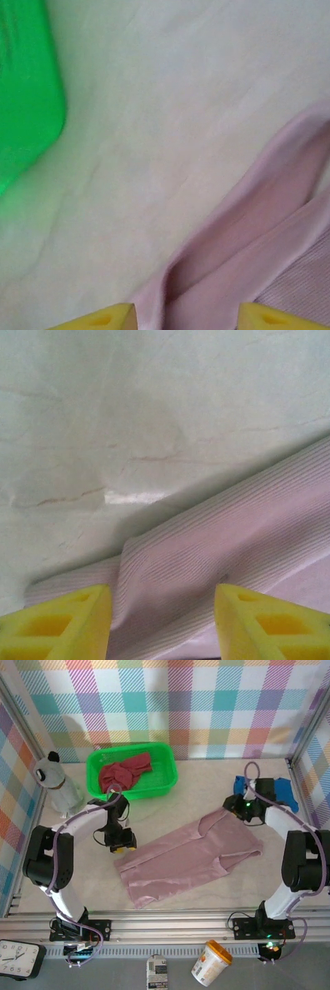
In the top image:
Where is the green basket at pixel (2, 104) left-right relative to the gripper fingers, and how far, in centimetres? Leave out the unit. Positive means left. +15.0
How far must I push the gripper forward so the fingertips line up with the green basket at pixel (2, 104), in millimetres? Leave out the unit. 204
